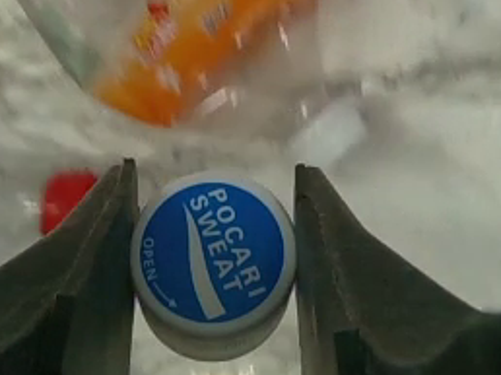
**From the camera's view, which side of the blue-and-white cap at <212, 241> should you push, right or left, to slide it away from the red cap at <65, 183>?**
left

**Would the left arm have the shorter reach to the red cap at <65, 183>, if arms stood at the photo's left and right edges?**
yes

